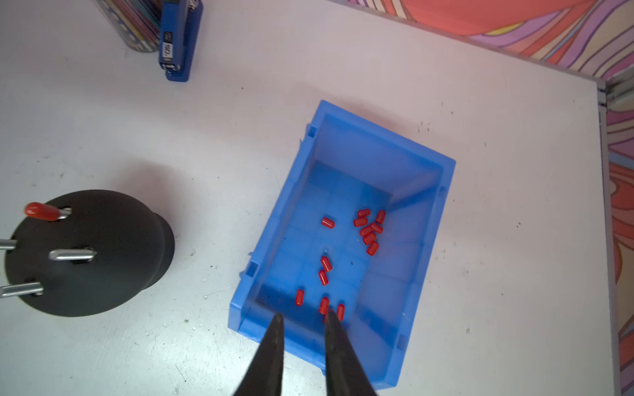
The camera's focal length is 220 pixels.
Input: How far back from the lens is the blue bin at pixel (411,274)?
Output: 21.7 cm
Input: Along the viewing direction, how far away is the point at (72,365)?
Output: 26.7 cm
Input: depth from camera for the point at (456,316)
Output: 31.1 cm
Input: In three-dimensional space, how far apart are the blue bin at pixel (411,274) and the point at (456,316)?
Output: 16.7 cm
Input: Between the point at (290,123) and the point at (342,345), how far is it?
Output: 32.6 cm
Input: Between the point at (296,268) and the point at (502,85), how far is it?
Output: 47.8 cm
Input: Determine whether the point at (296,268) is positioned farther from the camera than the point at (502,85). Yes or no?
Output: No
